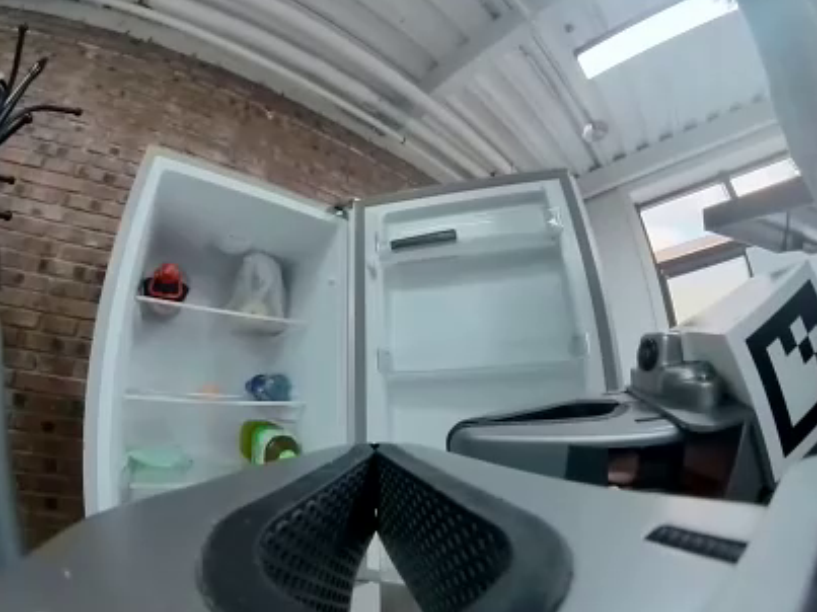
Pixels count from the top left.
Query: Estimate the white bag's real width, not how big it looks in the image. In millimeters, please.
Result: 146
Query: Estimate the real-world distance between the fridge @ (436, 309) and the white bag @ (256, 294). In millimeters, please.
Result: 511
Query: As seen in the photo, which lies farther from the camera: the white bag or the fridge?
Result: white bag
